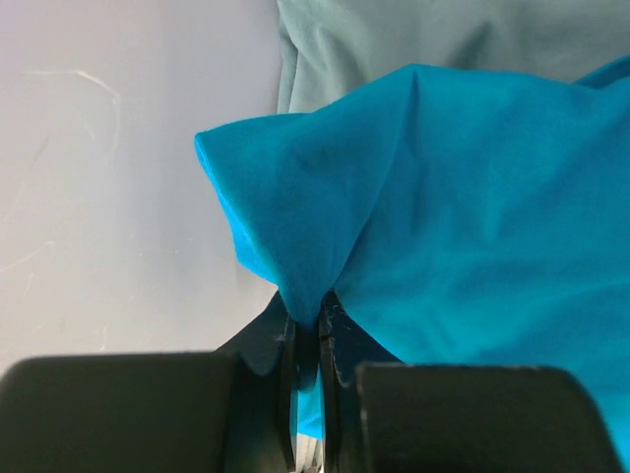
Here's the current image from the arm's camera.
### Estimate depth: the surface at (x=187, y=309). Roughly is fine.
I'd estimate 8 inches.

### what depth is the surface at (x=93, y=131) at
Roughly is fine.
I'd estimate 5 inches.

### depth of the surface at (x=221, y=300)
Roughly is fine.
The camera is 9 inches from the surface at (x=221, y=300).

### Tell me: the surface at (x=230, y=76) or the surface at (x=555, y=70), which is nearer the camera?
the surface at (x=555, y=70)

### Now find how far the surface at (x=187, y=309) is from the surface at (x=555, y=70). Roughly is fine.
Looks like 8 inches.

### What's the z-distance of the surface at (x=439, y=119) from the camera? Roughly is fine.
6 inches or so.

